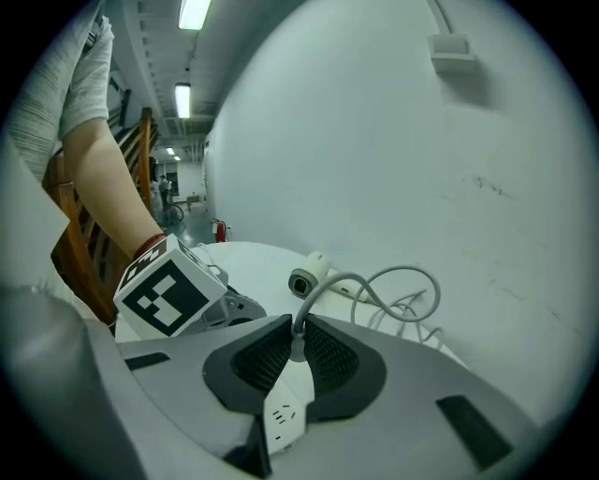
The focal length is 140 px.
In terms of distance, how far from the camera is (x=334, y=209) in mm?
395

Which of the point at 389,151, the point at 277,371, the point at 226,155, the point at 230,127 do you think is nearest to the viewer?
the point at 277,371

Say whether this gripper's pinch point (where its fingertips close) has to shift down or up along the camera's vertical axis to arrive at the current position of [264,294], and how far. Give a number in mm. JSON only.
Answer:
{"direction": "down", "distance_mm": 73}

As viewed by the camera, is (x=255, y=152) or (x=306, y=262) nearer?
(x=306, y=262)

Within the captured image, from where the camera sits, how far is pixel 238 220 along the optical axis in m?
1.173

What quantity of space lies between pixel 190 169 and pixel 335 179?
4668 millimetres

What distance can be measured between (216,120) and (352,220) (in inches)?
108.67

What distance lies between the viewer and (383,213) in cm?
28.9

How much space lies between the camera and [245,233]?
1056mm

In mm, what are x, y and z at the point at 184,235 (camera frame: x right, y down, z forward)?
(-2213, -96, 2292)

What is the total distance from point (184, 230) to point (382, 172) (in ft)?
11.365

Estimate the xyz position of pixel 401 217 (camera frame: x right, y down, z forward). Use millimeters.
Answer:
(215, -48, 260)

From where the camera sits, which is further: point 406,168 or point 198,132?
point 198,132

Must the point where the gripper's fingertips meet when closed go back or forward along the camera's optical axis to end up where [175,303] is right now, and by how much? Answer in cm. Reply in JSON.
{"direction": "back", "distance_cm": 2.4}

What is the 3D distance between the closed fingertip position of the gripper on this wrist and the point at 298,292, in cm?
21.2

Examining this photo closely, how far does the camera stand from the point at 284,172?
55.2 cm

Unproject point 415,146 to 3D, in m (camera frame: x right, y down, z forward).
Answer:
(0.228, -0.186, 0.201)

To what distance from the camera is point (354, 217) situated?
0.351 metres

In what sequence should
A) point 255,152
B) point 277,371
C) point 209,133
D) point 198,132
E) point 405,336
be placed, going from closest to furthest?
point 277,371 → point 405,336 → point 255,152 → point 209,133 → point 198,132

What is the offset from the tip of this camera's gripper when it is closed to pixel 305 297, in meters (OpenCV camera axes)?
(0.021, 0.075, 0.198)

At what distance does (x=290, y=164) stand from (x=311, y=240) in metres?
0.305

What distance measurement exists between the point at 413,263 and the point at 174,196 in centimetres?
497.8

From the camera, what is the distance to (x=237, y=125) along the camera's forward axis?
950 mm

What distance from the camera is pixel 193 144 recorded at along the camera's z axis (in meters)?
3.001

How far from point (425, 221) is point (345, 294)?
0.236 m

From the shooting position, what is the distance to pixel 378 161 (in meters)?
0.269

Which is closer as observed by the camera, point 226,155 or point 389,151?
point 389,151
